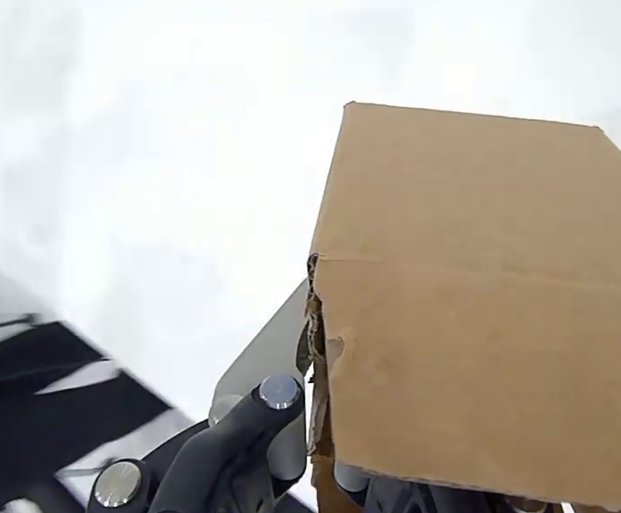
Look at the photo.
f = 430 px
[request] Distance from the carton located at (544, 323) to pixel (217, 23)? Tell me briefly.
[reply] My estimate is 12.3 in.
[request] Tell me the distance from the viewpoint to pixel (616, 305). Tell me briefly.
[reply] Around 2.8 in.
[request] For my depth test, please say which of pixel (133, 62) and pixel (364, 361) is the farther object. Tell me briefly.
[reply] Pixel (133, 62) is further.
